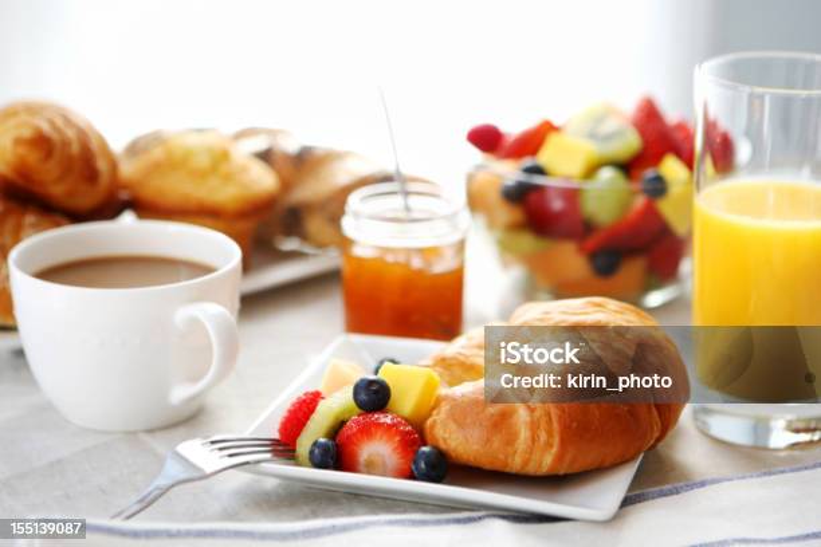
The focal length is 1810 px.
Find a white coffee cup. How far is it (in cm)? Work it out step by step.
Position in the image: (126, 325)
Edge pixels: (16, 317), (234, 327)
Span in the image = sqrt((234 - 16)^2 + (327 - 317)^2) = 218 px
Actual span ≈ 10.7 cm
Depth = focal length * actual span / span in the image = 1810 * 10.7 / 218 = 88.8 cm
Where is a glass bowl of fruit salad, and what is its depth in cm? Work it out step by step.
Position in the image: (593, 203)
Edge pixels: (467, 189), (690, 211)
Span in the image = sqrt((690 - 467)^2 + (211 - 189)^2) = 224 px
Actual span ≈ 13.1 cm
Depth = focal length * actual span / span in the image = 1810 * 13.1 / 224 = 105.9 cm
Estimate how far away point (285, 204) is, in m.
1.138
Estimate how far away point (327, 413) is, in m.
0.840
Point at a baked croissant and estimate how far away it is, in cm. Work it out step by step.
Position in the image: (554, 421)
Edge pixels: (442, 448), (683, 365)
Span in the image = sqrt((683 - 442)^2 + (448 - 365)^2) = 255 px
Actual span ≈ 11.5 cm
Depth = focal length * actual span / span in the image = 1810 * 11.5 / 255 = 81.6 cm
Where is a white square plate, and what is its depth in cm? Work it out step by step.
Position in the image: (459, 480)
Edge pixels: (274, 402), (615, 512)
Span in the image = sqrt((615 - 274)^2 + (512 - 402)^2) = 358 px
Actual span ≈ 16.1 cm
Depth = focal length * actual span / span in the image = 1810 * 16.1 / 358 = 81.4 cm
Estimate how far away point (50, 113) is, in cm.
101.9
